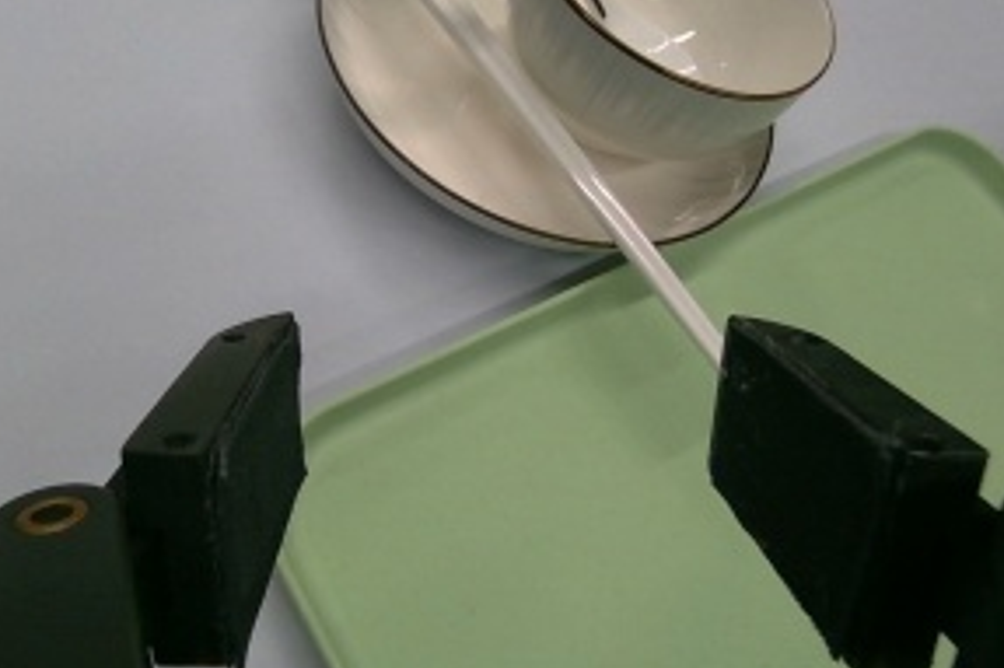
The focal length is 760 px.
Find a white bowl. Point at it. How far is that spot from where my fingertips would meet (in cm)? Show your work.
Where the fingertips would meet: pixel (501, 374), depth ≈ 11.2 cm
White bowl: pixel (673, 33), depth ≈ 30.0 cm
Ahead = object depth - fingertip depth = 30.0 - 11.2 = 18.8 cm
Right of the fingertips ≈ 8.5 cm
Down from the fingertips ≈ -13.2 cm
Total distance = √(ahead² + right² + down²) = √(18.8² + 8.5² + (-13.2)²) = 24.5 cm
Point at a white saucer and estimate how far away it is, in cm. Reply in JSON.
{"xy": [442, 127], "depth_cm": 28.5}
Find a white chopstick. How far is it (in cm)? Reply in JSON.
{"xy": [508, 71], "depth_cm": 26.1}
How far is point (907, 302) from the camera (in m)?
0.316
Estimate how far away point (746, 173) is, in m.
0.284
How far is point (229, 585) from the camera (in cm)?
7.4
